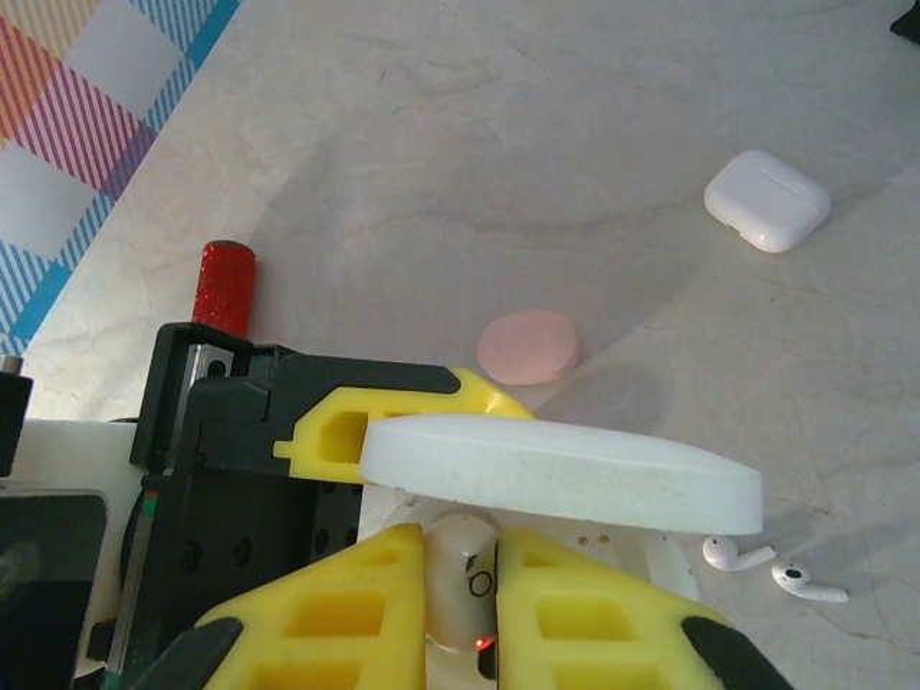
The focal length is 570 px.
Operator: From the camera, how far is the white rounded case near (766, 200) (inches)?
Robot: 12.1 inches
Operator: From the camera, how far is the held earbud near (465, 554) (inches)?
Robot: 3.3 inches
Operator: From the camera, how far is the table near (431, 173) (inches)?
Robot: 16.6 inches
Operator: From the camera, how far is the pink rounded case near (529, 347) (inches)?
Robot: 12.9 inches
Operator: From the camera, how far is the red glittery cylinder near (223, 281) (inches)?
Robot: 16.6 inches
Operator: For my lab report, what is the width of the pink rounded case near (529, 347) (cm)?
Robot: 6.0 centimetres
